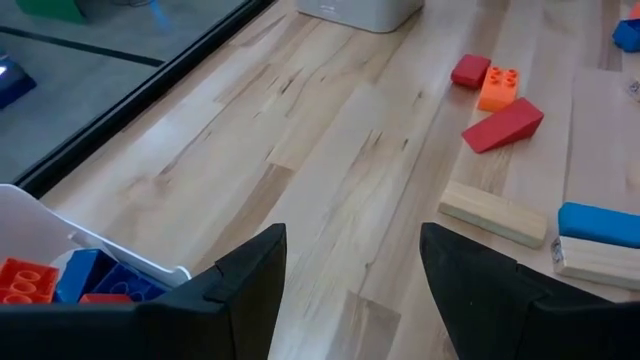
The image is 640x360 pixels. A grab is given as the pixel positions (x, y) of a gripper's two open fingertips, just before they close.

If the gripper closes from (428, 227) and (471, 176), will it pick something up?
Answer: Yes

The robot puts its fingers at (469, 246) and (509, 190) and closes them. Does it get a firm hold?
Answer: Yes

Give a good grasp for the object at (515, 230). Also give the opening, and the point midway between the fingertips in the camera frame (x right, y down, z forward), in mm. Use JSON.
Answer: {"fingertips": [[470, 238], [497, 192]], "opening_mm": 52, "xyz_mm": [128, 26, 256]}

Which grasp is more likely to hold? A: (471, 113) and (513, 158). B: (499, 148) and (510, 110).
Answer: A

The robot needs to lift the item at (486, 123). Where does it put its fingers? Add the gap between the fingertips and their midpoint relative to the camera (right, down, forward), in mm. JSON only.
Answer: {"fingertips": [[484, 113], [518, 148]], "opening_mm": 52, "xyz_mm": [169, -50, 306]}

